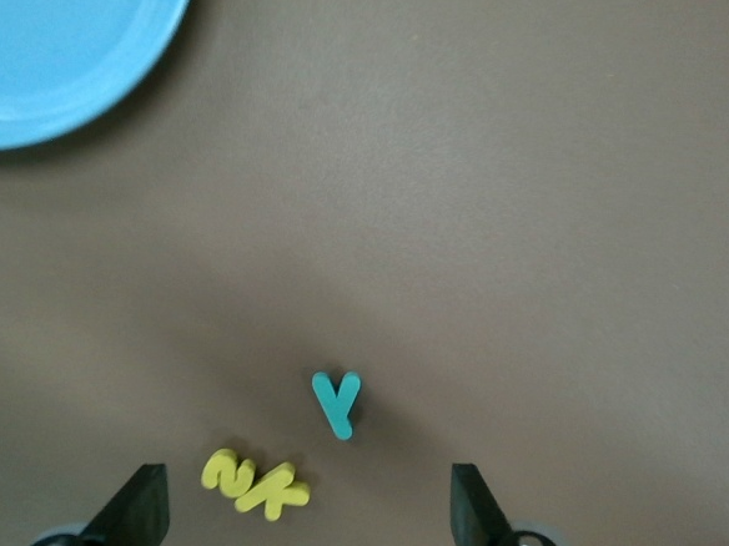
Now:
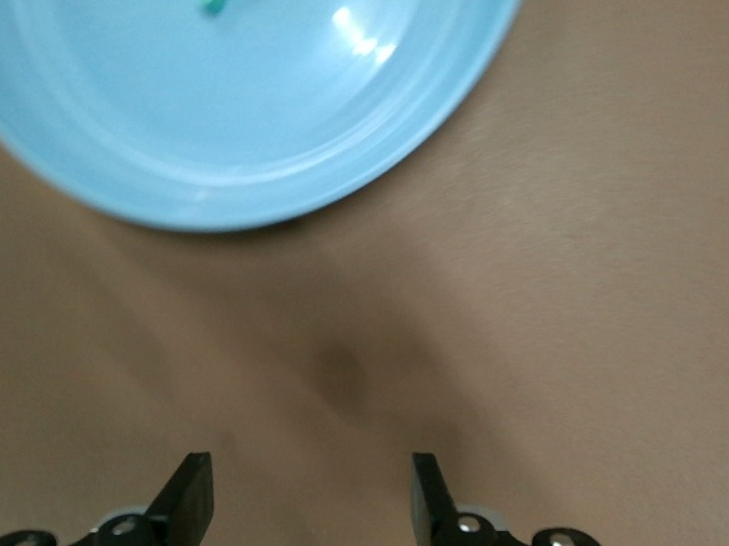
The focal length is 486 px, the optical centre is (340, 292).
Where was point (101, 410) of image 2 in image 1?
out of view
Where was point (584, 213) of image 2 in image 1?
[310, 89]
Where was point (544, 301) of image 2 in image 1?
[298, 158]
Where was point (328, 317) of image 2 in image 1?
[146, 205]
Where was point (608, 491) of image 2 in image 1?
[378, 290]
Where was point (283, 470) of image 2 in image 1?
[141, 334]
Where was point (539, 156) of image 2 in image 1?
[269, 54]
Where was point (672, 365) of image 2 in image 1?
[396, 187]
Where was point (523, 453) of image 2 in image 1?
[312, 275]
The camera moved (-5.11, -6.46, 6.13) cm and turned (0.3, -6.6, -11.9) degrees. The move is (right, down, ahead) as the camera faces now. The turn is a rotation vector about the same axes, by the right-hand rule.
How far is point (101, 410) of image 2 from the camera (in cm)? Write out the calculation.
Match in image 1: out of view, so can't triangulate
Depth ~ 19.4 cm
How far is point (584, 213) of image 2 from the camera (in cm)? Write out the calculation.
Match in image 1: (310, 89)
Lens distortion: small
Without the rotation = (310, 89) rotated by (-0.3, 6.6, 11.9) degrees = (408, 95)
Shift in x = 408 - 584 = -176 px
Pixels from centre = 408 - 340 = 68 px
Depth = (focal length * move right - pixels from centre * move ahead) / shift = (486 * (-5.11) - 68 * 6.13) / (-176) = (-2483.46 - 416.84) / (-176) = -2900.3 / (-176) = 16.5 cm
